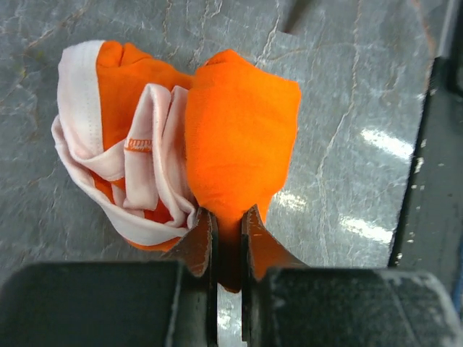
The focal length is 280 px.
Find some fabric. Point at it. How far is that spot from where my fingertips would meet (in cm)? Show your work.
Where the fingertips would meet: pixel (232, 210), depth ≈ 14.9 cm
Fabric: pixel (118, 126), depth ≈ 13.2 cm
Forward = object depth - fingertip depth = 13.2 - 14.9 = -1.7 cm
Right of the fingertips ≈ -5.3 cm
Down from the fingertips ≈ -4.1 cm
Distance = sqrt(forward^2 + right^2 + down^2) = sqrt((-1.7)^2 + (-5.3)^2 + (-4.1)^2) = 6.9 cm
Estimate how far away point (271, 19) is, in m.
0.190
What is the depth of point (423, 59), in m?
0.231
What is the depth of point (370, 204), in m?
0.200
